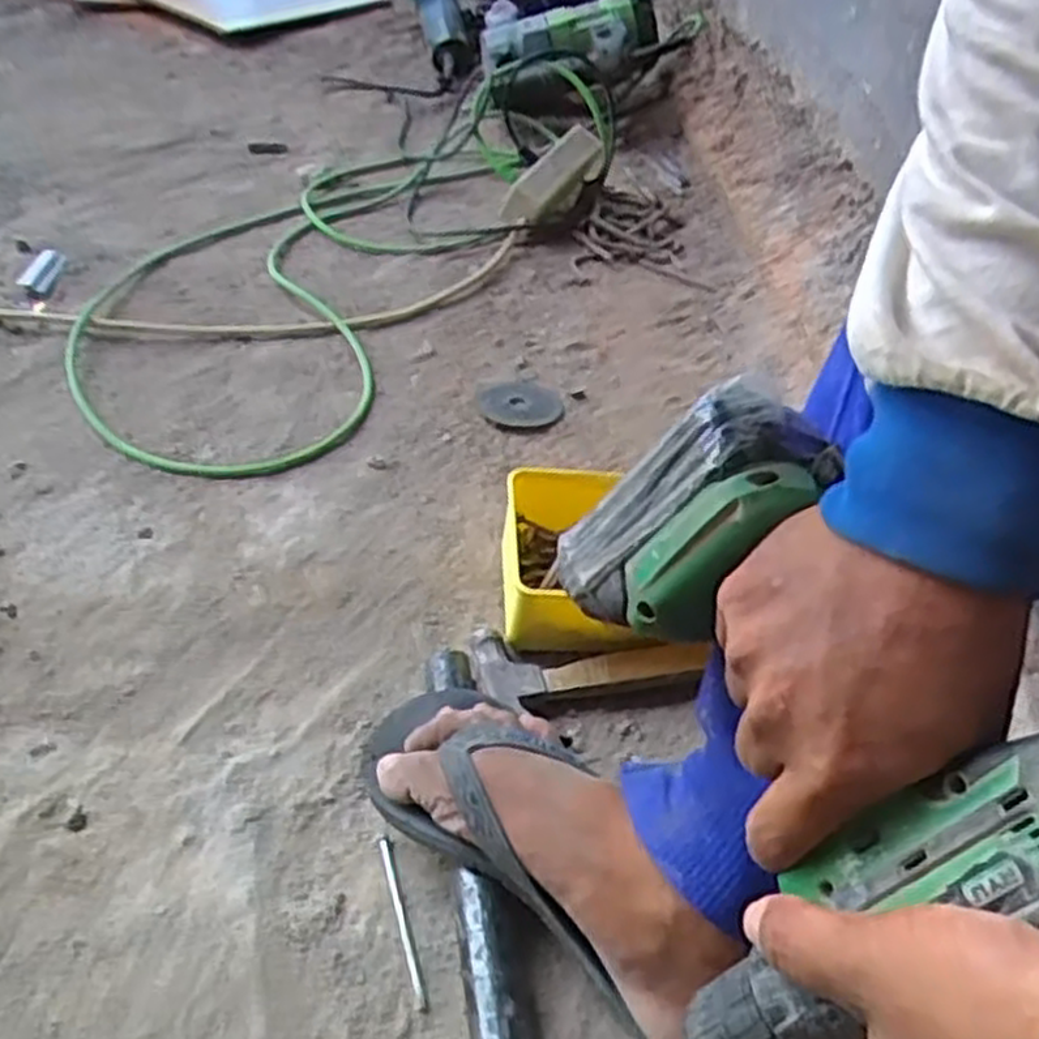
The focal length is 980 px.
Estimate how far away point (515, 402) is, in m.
0.86
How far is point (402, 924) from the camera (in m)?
0.53
